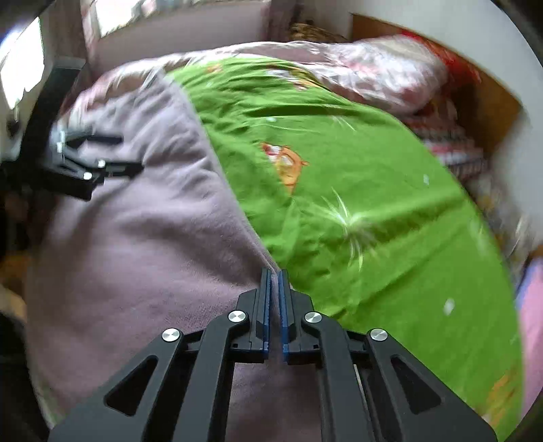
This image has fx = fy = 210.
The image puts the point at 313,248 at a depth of 13.7 cm.
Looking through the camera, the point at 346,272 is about 13.0 cm away.
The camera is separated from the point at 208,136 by 19.2 cm.
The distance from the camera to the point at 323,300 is 12.0 cm.
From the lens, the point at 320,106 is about 24.7 cm away.
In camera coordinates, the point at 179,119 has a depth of 18.6 cm.
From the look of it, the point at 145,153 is 18.1 cm from the camera.
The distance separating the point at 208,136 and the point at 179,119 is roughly 4.2 cm.
